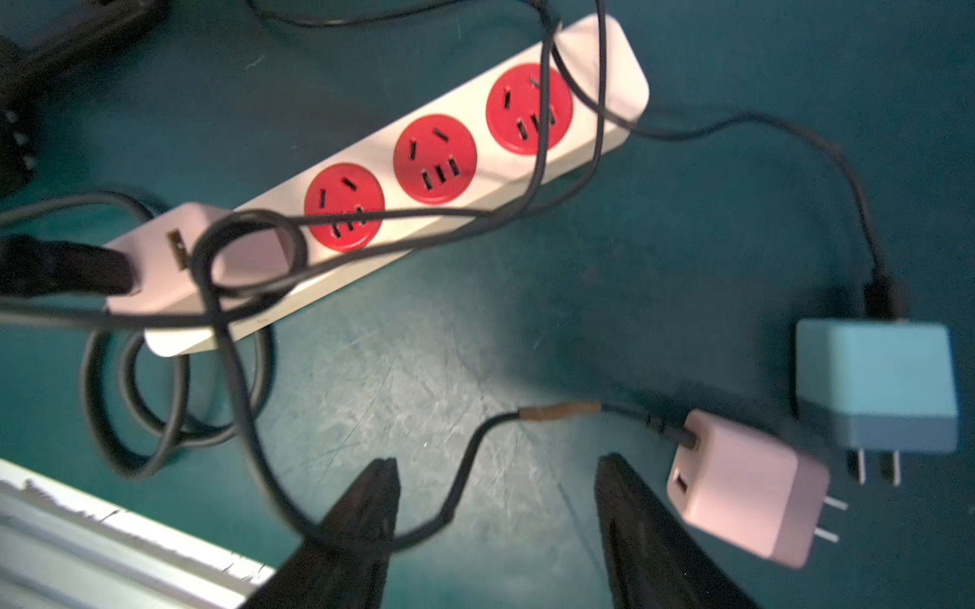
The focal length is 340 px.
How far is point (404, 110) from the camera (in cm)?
18.6
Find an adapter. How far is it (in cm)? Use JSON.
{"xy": [746, 489], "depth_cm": 13.7}
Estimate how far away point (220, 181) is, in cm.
19.7
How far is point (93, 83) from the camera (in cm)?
20.9
